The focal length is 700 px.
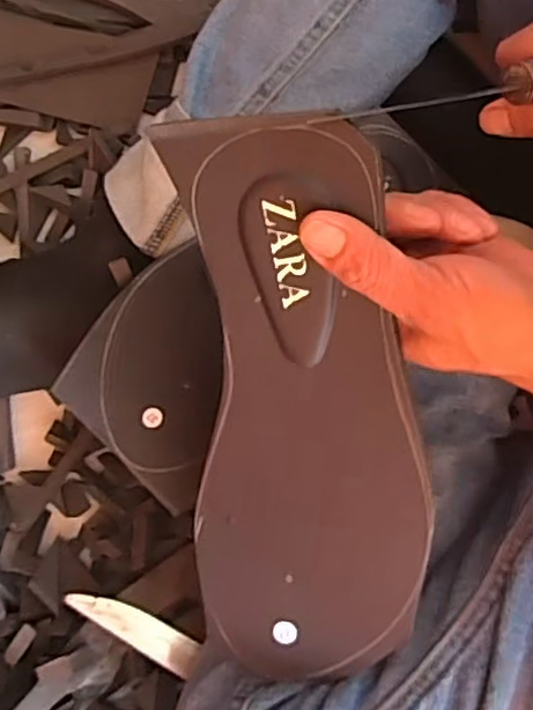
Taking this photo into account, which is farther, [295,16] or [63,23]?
[63,23]

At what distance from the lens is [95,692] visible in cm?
44.4

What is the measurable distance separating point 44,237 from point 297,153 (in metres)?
0.273

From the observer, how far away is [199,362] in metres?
0.411

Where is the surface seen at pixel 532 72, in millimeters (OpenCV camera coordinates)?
(116, -124, 284)

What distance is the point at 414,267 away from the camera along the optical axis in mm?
264

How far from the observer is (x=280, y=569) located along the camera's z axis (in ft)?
1.112

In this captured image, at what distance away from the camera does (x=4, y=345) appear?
1.368ft

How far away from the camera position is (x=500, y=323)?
268mm

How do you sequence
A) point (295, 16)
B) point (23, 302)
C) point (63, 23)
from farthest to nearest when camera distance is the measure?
point (63, 23)
point (23, 302)
point (295, 16)

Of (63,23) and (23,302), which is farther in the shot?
(63,23)

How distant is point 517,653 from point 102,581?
9.40 inches

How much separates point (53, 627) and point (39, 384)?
5.43 inches

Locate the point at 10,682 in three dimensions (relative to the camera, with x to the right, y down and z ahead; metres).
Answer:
(-0.144, 0.177, 0.442)

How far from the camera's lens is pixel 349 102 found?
1.286 feet

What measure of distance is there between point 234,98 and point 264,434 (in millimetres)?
191

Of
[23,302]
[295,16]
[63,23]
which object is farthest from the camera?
[63,23]

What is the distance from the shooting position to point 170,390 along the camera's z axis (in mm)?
408

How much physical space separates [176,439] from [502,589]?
18.1 cm

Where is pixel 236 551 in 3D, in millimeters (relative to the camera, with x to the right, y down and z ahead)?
(-13, 83, 339)

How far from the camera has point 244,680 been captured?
1.189 feet

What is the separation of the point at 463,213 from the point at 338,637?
7.84 inches
